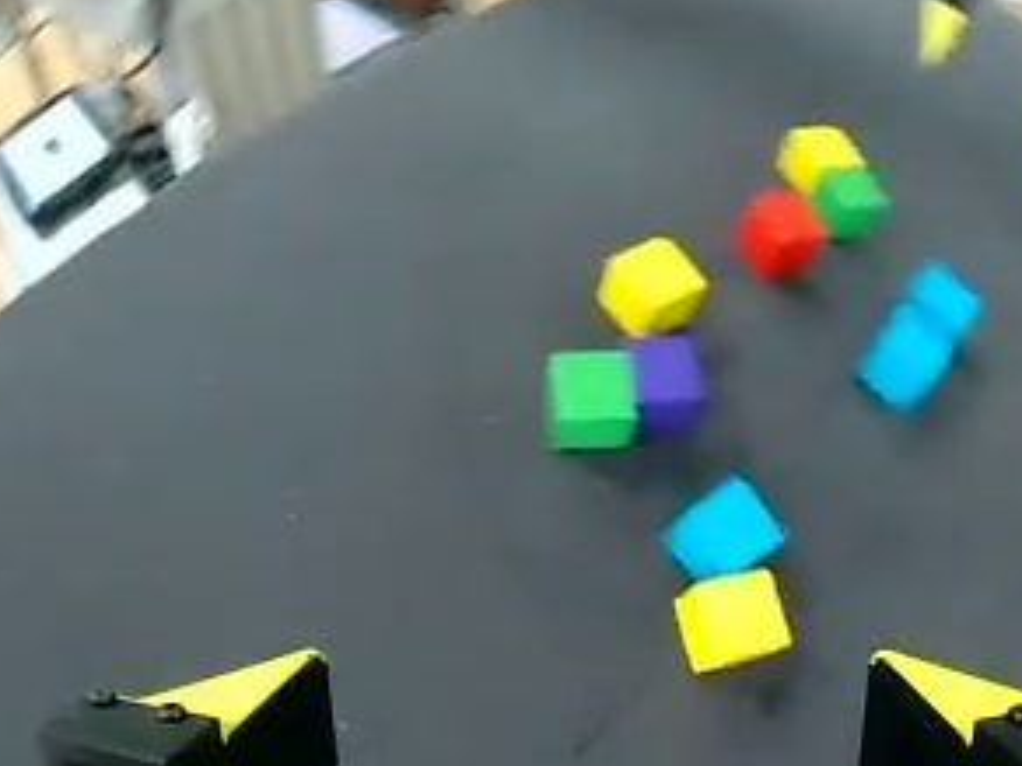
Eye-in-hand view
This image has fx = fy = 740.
If the photo were read like a map with north at the top, which of the red cube at <785, 236> or the blue cube at <729, 533> would be further south?
the blue cube
After spinning the image half a turn, is the red cube at <785, 236> on the right-hand side?
no
If the wrist camera rolled 180 degrees about its lens axis, on which side of the green cube at <589, 379> would the red cube at <785, 236> appear, right or left?
left
Would panning the wrist camera slightly left bring the yellow cube at <729, 613> nearer the image centre?
no
For the slowest grab of the blue cube at <729, 533>, should the gripper parked at the left or right edge of the picture be used?
left
If you crop this photo from the bottom edge upward, is the red cube at <785, 236> the last of the two to be cut away, compared with the yellow cube at <729, 613>?
yes
